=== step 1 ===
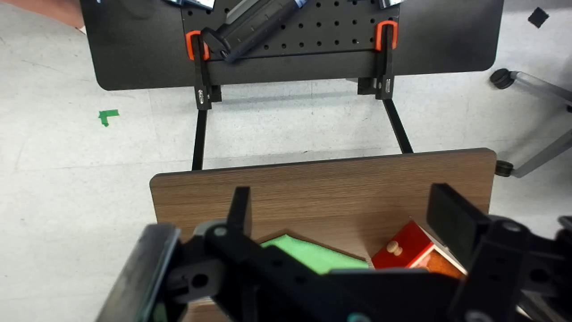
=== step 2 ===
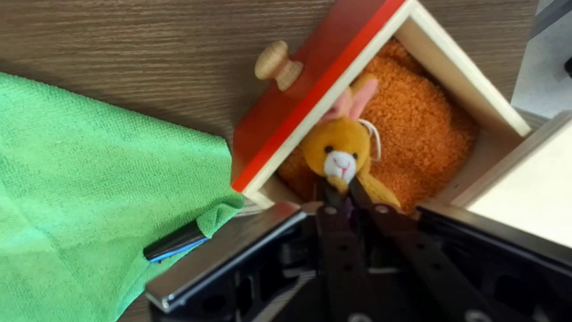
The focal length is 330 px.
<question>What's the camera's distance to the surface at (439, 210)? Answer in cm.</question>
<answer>12</answer>
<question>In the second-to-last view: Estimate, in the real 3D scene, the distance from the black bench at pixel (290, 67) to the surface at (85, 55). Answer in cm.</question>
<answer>104</answer>
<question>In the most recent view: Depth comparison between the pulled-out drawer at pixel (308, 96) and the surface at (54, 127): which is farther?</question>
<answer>surface at (54, 127)</answer>
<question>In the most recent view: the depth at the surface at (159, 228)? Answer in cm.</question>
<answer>27</answer>
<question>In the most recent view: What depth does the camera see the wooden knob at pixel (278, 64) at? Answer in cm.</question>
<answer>19</answer>
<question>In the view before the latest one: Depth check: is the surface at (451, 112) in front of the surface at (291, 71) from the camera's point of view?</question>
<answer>no</answer>
